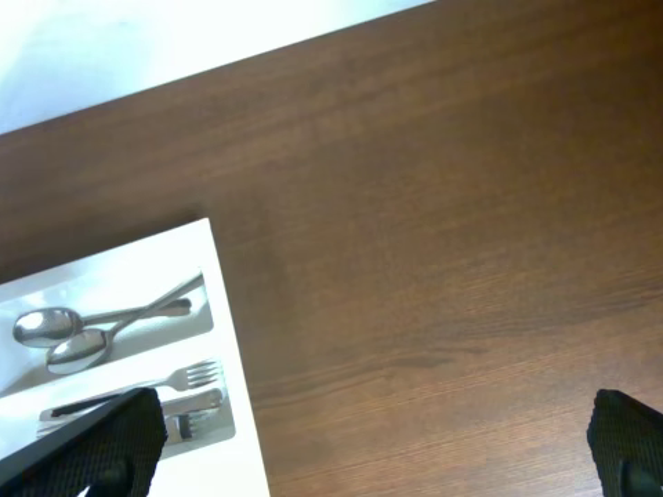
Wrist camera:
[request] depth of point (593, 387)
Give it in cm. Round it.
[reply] ~41 cm.
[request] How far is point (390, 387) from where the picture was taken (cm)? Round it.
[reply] ~45 cm.
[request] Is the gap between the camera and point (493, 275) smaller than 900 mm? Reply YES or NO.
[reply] YES.
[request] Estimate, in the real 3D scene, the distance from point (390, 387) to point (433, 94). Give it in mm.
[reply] ~335 mm.
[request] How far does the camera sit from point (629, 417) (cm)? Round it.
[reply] ~8 cm.
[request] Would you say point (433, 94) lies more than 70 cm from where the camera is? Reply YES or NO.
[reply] NO.
